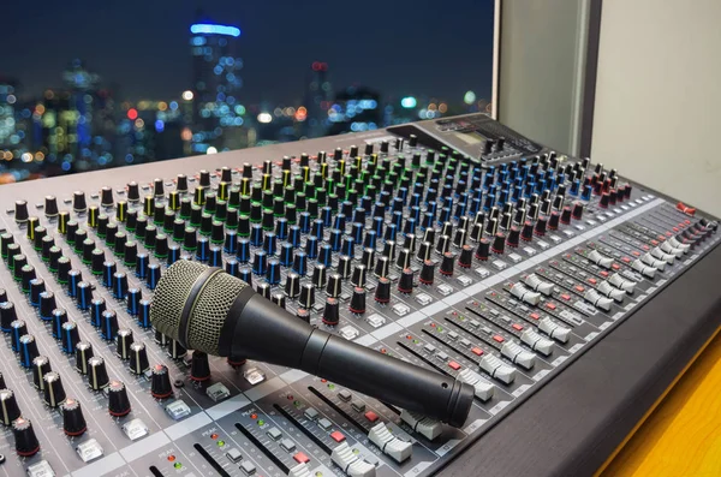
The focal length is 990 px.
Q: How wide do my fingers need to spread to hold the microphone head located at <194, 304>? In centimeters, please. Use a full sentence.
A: Measured across, the microphone head located at <194, 304> comes to 4.4 cm.
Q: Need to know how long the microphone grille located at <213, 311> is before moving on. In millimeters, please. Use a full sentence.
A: The maximum extent of the microphone grille located at <213, 311> is roughly 44 mm.
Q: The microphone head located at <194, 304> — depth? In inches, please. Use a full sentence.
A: In this image, the depth of the microphone head located at <194, 304> is roughly 21.4 in.
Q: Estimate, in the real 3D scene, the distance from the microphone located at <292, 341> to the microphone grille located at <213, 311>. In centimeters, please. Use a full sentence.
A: The 3D distance between the microphone located at <292, 341> and the microphone grille located at <213, 311> comes to 4.8 cm.
